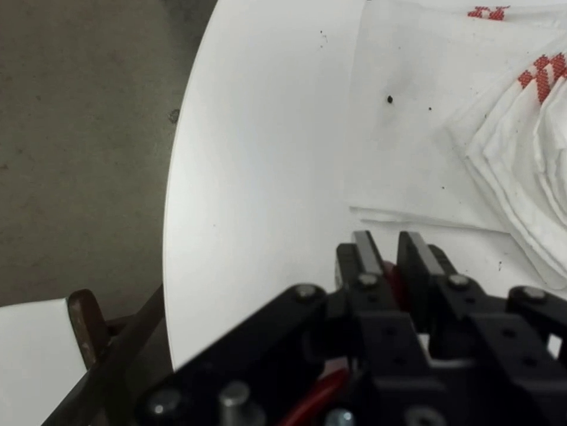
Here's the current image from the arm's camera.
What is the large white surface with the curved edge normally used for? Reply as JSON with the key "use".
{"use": "putting things on, as a tabletop"}
How far into the scene is the surface at column 149, row 81, counting from the camera?
1077 mm
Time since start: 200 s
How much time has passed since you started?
200 s
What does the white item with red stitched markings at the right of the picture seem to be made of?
It seems to be made of woven fabric.
Does the folded towel at column 518, row 135 sit beyond the 100 mm mark from the camera?
yes
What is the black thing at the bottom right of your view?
My gripper
